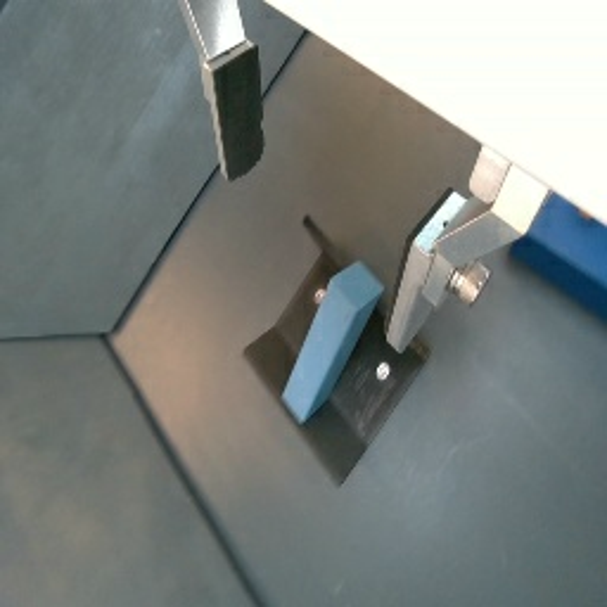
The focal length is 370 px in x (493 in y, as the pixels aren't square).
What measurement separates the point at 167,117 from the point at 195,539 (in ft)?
1.022

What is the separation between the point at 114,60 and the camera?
35.1 cm

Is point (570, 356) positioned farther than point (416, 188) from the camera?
No

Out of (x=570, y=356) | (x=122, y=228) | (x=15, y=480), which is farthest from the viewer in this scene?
(x=122, y=228)

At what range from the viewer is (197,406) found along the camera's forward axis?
37.9cm

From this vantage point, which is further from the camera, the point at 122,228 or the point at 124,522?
the point at 122,228

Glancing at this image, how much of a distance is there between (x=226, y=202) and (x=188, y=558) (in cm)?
26.4

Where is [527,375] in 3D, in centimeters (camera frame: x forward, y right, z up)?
(29.4, 18.5, -4.4)

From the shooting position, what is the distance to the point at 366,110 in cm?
36.3

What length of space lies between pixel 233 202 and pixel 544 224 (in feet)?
0.920

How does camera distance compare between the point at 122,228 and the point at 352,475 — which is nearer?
the point at 352,475

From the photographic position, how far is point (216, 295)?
38.8 centimetres

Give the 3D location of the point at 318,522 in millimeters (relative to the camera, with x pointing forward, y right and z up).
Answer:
(329, 20, -147)

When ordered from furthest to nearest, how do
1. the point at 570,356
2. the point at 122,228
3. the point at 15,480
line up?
1. the point at 122,228
2. the point at 15,480
3. the point at 570,356

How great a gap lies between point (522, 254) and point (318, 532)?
246mm

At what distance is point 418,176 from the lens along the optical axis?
0.340 meters

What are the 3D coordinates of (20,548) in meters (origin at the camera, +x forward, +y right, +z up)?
(0.304, -0.229, -0.153)

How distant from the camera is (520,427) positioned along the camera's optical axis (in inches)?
11.48

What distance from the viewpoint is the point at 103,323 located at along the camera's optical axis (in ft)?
1.353

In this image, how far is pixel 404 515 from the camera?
0.309 meters

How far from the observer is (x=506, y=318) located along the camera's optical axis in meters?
0.304

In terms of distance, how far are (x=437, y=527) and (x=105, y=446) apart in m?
0.311

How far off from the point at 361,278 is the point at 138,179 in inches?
10.05
